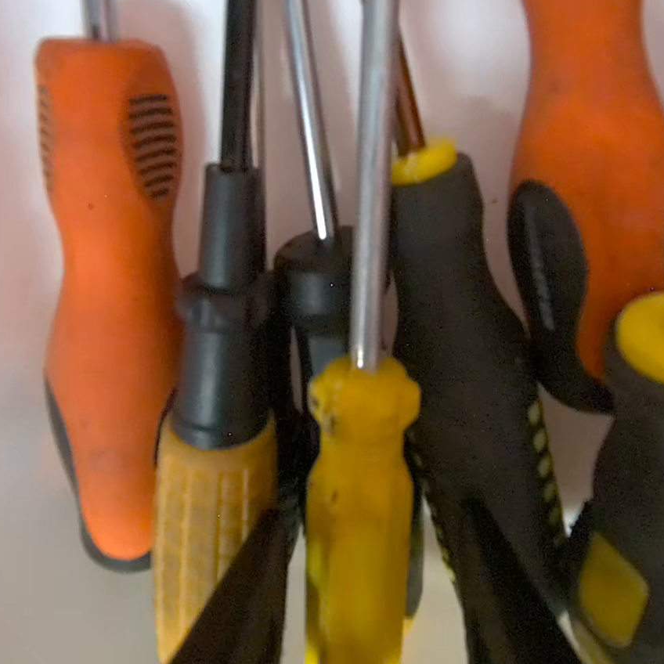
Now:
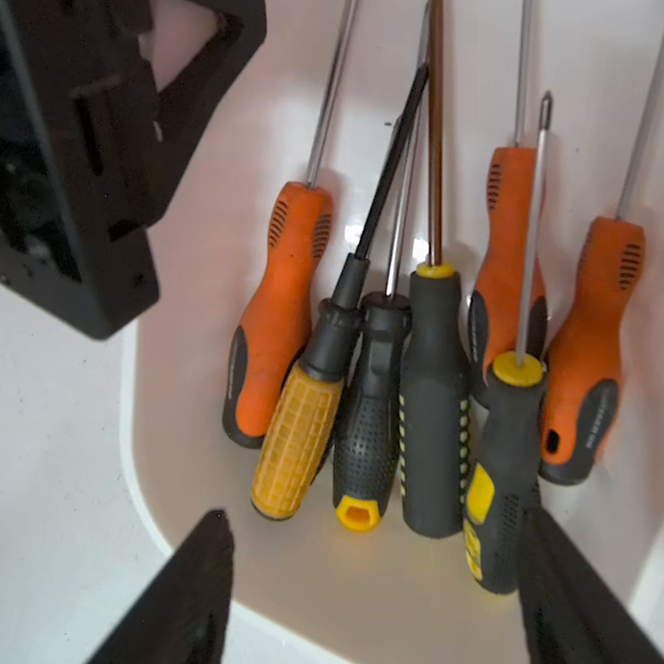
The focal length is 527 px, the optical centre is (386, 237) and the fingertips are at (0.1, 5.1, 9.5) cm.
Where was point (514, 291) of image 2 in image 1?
[635, 152]
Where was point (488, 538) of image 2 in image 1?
out of view
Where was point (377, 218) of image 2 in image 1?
[248, 73]
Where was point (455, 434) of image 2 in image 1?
[523, 475]
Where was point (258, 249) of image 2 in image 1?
[38, 210]
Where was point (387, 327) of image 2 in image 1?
[326, 306]
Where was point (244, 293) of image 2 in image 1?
[43, 304]
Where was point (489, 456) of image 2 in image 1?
[630, 528]
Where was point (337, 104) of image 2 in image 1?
out of view
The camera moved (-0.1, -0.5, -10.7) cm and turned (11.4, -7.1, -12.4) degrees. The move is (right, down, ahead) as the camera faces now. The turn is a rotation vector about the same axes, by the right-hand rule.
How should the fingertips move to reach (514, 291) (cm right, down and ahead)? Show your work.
In image 1: (635, 152)
Lens distortion: small
Corrected for the turn = (635, 152) rotated by (-11.4, 7.1, 12.4) degrees = (721, 321)
Shift in x = 721 - 514 = 207 px
Pixels from centre = 721 - 386 = 335 px
Depth = (focal length × move right - pixels from centre × move ahead) / shift = (527 × (-0.1) - 335 × (-10.7)) / 207 = (-52.7 - (-3584.5)) / 207 = 3531.8 / 207 = 17.1 cm
Right of the camera ≈ 4.1 cm
Down from the camera ≈ 1.6 cm
Offset = (right, down, depth) - fingertips = (4.1, 1.6, 17.1) - (0.1, 5.1, 9.5) = (4.0, -3.5, 7.6) cm
Between the fingers? no
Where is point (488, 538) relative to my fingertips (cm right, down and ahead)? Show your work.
In image 1: out of view, so can't triangulate
Depth by eye ≈ 17.3 cm
Right of the camera ≈ 3.4 cm
Down from the camera ≈ 9.2 cm
Offset = (right, down, depth) - fingertips = (3.4, 9.2, 17.3) - (0.1, 5.1, 9.5) = (3.3, 4.1, 7.8) cm
Between the fingers? no
